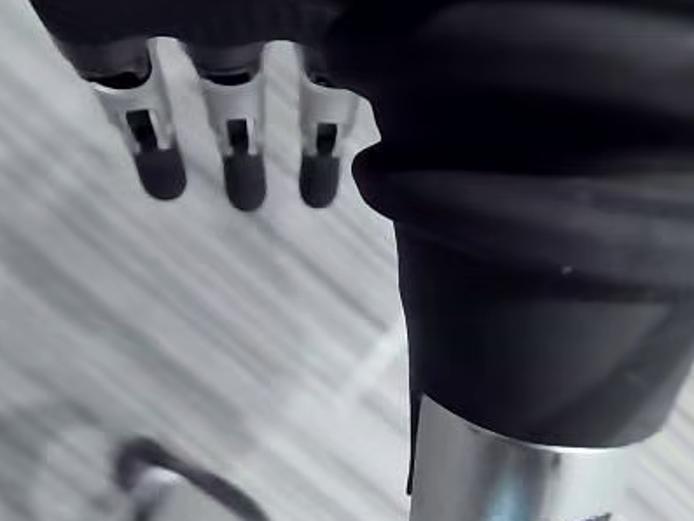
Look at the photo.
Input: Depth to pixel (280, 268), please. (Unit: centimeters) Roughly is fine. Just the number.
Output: 55
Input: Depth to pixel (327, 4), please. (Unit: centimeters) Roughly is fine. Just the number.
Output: 7
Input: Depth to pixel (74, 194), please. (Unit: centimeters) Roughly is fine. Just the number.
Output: 50
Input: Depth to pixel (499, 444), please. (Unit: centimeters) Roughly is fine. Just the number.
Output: 9
